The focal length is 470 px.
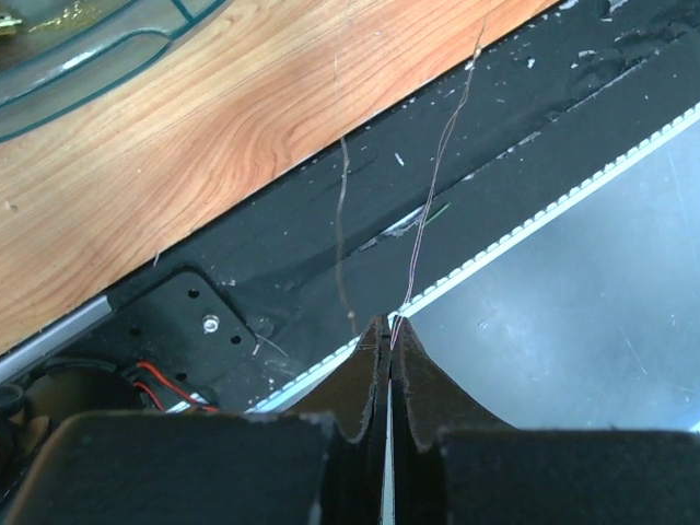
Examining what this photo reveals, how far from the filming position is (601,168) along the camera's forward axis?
1.084 ft

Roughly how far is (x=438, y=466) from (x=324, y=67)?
0.26 m

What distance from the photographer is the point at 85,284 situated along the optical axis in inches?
11.00

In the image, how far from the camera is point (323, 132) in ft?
0.92

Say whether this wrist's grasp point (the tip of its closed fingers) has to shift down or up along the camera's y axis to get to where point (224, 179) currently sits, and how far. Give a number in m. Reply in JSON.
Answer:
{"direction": "up", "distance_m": 0.066}

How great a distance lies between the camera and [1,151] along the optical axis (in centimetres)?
24.7

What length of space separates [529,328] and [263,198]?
23.2 centimetres

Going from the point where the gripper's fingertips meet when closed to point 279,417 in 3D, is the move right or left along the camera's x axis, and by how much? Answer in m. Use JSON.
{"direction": "left", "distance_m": 0.018}

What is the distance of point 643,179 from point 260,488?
1.311 ft

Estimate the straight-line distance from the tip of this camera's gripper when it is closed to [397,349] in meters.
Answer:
0.04

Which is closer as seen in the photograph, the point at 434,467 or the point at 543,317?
the point at 434,467

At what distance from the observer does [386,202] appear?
302 mm

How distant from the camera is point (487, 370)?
14.68 inches

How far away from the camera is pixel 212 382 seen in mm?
314

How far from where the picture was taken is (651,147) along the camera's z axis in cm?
33.5

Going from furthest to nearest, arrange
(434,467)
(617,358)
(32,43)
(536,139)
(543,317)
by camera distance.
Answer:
1. (617,358)
2. (543,317)
3. (536,139)
4. (32,43)
5. (434,467)

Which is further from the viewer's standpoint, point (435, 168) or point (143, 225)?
point (435, 168)

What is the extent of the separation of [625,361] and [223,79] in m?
0.40

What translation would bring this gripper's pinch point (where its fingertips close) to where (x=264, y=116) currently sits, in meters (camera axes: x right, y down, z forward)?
(-0.060, -0.100, 0.121)

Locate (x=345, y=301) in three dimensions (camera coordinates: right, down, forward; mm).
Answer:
(-2, 26, 317)

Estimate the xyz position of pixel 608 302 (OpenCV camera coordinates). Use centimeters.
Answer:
(22.0, 3.4, 38.1)

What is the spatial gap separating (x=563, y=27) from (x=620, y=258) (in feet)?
0.61

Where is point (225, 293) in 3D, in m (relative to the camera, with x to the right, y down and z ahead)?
(-0.075, 0.019, 0.298)

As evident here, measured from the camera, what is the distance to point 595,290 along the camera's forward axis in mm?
372

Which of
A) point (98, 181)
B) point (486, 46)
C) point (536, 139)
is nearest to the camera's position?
point (98, 181)

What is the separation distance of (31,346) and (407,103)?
0.851 ft
